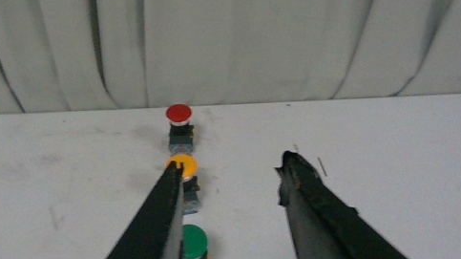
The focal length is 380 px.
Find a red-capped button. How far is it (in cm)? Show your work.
Pixel: (179, 112)
Edge pixels: (166, 113), (191, 113)
Size in pixels = 191 - 166 = 25 px
Real size ≈ 3.6 cm
Distance = focal length * real size / size in pixels = 380 * 3.6 / 25 = 54.7 cm
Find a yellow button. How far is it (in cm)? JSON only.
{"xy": [190, 166], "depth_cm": 45.7}
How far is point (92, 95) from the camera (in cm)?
67.0
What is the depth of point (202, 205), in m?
0.504
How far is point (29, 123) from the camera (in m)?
0.676
